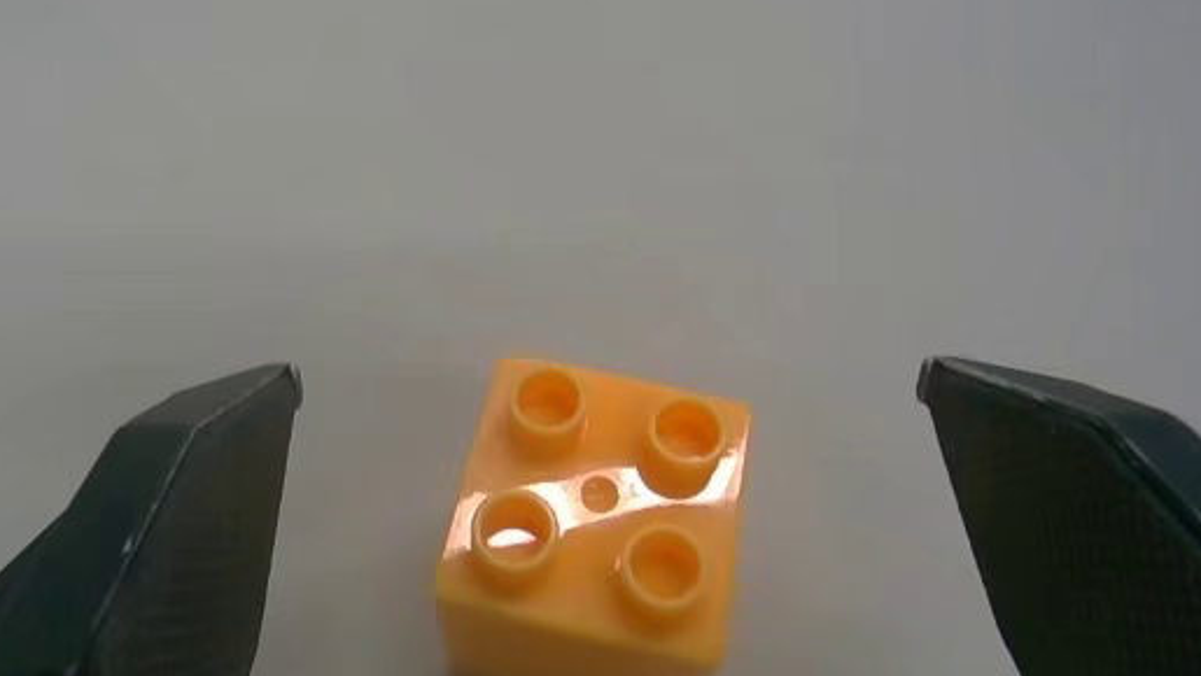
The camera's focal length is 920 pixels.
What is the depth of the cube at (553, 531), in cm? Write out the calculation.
Physical size ≈ 3.1 cm
Edges: (455, 510), (735, 572)
Size in the image = √((735 − 455)² + (572 − 510)²) = 287 px
Depth = focal length × physical size / size in the image = 920 × 3.1 / 287 = 9.9 cm
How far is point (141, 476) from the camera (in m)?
0.068
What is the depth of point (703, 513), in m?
0.102
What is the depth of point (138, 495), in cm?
6.6
